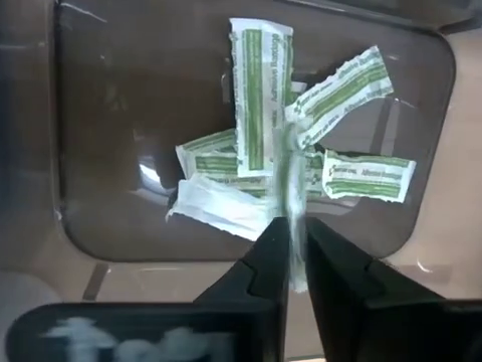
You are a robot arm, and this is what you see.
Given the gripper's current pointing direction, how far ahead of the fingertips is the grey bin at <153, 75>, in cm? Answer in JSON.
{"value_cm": 4.0}
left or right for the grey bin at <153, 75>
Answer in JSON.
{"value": "left"}
